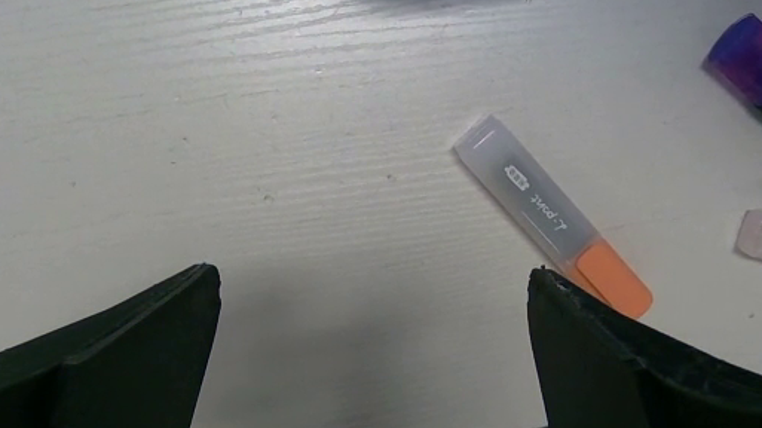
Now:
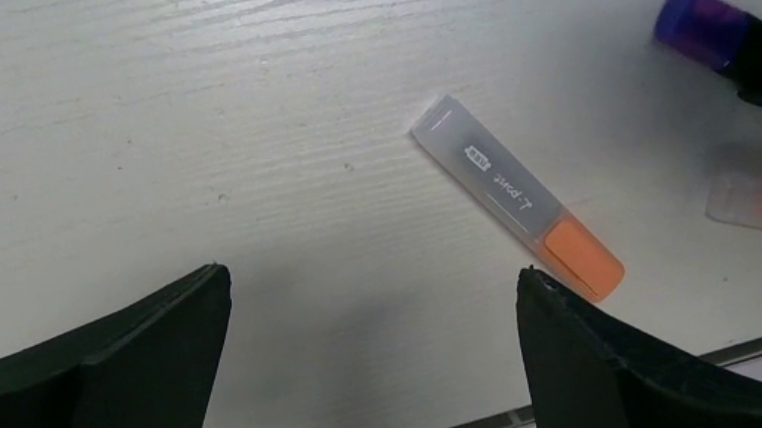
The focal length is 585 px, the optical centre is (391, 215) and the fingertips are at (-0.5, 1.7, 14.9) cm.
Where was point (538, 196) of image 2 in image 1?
[573, 219]
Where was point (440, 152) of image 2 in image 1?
[480, 169]
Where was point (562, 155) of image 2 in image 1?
[598, 181]
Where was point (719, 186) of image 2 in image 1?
[752, 222]
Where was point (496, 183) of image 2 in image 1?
[533, 203]
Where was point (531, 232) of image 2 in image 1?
[563, 253]
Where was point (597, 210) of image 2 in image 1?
[630, 237]
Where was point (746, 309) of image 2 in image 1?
out of view
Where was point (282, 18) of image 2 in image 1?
[339, 32]
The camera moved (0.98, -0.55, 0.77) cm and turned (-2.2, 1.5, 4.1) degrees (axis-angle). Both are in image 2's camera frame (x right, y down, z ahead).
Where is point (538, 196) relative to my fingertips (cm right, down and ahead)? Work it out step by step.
Same point in image 1: (573, 219)
Lens distortion: small
Without the rotation = (573, 219) rotated by (2.2, -1.5, -4.1) degrees = (556, 184)
Parallax in x = 556 - 538 = 18 px
Pixels from centre = 556 - 391 = 165 px
Depth = (focal length * move right - pixels from centre * move ahead) / parallax = (585 * 0.98 - 165 * 0.77) / 18 = (573.3 - 127.05) / 18 = 446.25 / 18 = 24.8 cm
Right of the camera = (x - centre x) * depth / focal length = (538 - 391) * 24.8 / 585 = 6.2 cm
Down from the camera = (y - centre y) * depth / focal length = (196 - 215) * 24.8 / 585 = -0.8 cm
From the fingertips = (right, down, depth) - fingertips = (6.2, -0.8, 24.8) - (-0.5, 1.7, 14.9) = (6.7, -2.5, 9.9) cm
Between the fingers? no
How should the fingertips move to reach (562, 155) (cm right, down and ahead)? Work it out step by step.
Same point in image 1: (598, 181)
Lens distortion: small
Without the rotation = (598, 181) rotated by (2.2, -1.5, -4.1) degrees = (578, 145)
Parallax in x = 578 - 562 = 16 px
Pixels from centre = 578 - 391 = 187 px
Depth = (focal length * move right - pixels from centre * move ahead) / parallax = (585 * 0.98 - 187 * 0.77) / 16 = (573.3 - 143.99) / 16 = 429.31 / 16 = 26.8 cm
Right of the camera = (x - centre x) * depth / focal length = (562 - 391) * 26.8 / 585 = 7.8 cm
Down from the camera = (y - centre y) * depth / focal length = (155 - 215) * 26.8 / 585 = -2.7 cm
From the fingertips = (right, down, depth) - fingertips = (7.8, -2.7, 26.8) - (-0.5, 1.7, 14.9) = (8.3, -4.4, 11.9) cm
Between the fingers? no
